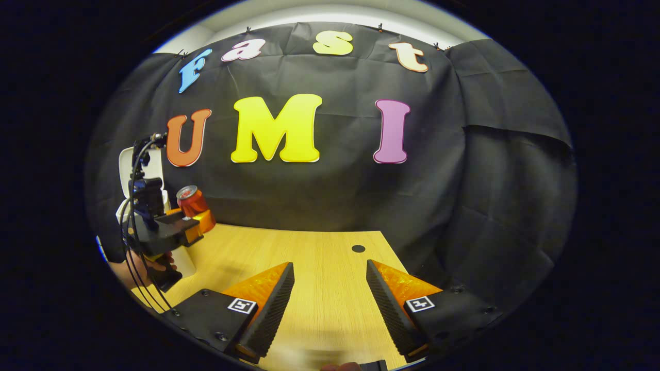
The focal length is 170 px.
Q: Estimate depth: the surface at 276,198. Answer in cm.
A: That's 66.4 centimeters.
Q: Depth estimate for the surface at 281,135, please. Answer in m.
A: It's about 0.581 meters away.
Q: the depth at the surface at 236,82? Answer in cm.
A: The surface at 236,82 sits about 48.5 centimeters away.
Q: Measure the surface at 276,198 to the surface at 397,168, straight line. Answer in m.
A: About 0.535 meters.
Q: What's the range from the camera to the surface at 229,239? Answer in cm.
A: Roughly 59.6 centimeters from the viewpoint.
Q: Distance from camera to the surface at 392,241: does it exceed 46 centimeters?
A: yes
